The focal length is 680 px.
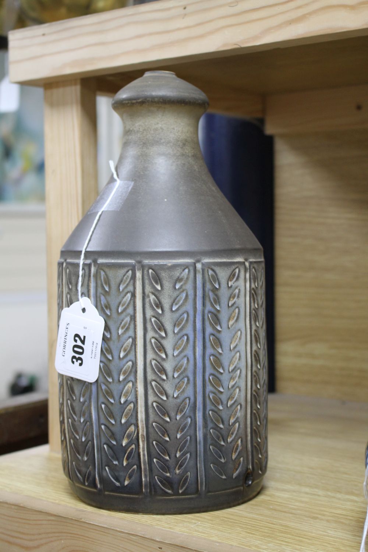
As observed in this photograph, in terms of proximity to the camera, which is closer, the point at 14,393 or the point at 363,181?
the point at 363,181

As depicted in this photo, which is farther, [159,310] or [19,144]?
[19,144]

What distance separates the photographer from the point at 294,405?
3.81ft

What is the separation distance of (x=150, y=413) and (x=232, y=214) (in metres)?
0.22

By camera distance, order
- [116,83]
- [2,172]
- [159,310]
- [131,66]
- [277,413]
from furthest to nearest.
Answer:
[2,172], [277,413], [116,83], [131,66], [159,310]

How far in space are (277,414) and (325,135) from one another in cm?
51

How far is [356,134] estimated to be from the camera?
1198mm

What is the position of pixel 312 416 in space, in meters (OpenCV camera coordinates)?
(0.20, 0.22, 1.08)

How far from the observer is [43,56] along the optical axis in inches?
32.4

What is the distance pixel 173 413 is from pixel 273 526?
0.14 metres

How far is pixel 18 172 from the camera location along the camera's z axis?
246 cm

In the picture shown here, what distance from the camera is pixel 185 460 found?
2.11ft

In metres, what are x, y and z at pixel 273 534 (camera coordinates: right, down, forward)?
(0.08, 0.23, 0.60)

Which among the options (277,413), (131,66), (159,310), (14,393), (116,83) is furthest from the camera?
(14,393)

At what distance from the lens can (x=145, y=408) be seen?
634 millimetres

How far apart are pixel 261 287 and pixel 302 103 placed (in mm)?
578

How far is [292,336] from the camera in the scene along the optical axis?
4.18ft

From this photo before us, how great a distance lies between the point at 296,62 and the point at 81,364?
50cm

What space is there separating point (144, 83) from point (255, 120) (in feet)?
1.92

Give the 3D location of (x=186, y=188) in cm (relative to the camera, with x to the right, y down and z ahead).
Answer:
(0, -9, 68)

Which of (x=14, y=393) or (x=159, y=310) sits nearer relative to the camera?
(x=159, y=310)

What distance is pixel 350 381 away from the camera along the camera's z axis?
1.21m

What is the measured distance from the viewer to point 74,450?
0.68 meters
